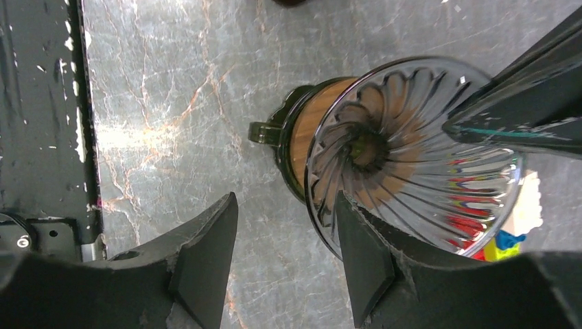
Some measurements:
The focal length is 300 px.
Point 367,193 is 5.6in above the table.
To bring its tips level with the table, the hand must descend 5.8in.
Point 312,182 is 6.3in above the table.
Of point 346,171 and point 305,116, point 305,116 is lower.
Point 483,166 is 6.6in above the table.
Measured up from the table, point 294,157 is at 3.8in.
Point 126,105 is 0.0in above the table.
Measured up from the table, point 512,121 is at 7.2in.
